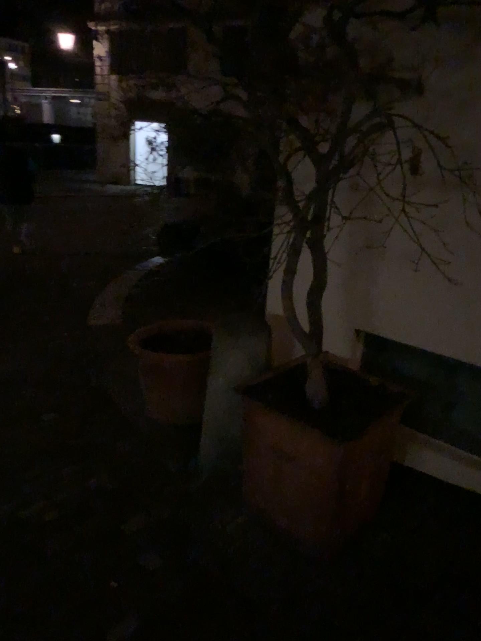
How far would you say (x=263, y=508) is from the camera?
2.10 meters

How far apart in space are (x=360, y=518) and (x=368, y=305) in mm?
875

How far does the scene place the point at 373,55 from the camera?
180 cm

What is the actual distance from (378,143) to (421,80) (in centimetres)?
48

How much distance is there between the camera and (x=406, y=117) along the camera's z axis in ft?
4.43

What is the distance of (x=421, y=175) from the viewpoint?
1735mm

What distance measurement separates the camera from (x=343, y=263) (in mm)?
2305

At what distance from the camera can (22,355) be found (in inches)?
153

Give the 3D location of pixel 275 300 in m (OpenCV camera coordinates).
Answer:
(0.18, -0.06, 2.58)

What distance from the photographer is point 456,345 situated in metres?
2.06

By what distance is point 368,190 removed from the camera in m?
1.48

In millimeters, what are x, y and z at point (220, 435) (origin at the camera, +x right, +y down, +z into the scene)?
(-85, 544, 2348)

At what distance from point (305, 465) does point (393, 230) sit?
3.10ft

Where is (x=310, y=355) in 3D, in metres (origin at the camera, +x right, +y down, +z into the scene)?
(0.25, 0.15, 1.88)

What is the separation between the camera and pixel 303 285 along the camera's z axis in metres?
2.55
